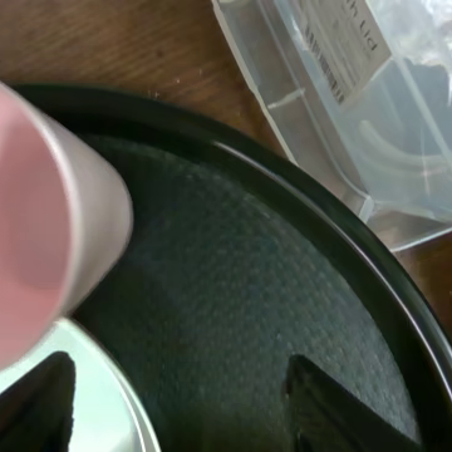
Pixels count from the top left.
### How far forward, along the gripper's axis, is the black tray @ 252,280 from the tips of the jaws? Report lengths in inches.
Around 2.9 inches to go.

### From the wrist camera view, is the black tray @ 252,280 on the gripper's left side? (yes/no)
No

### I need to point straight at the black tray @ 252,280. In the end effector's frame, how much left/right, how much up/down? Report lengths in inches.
It's 1.2 inches to the right and 0.8 inches down in the gripper's frame.

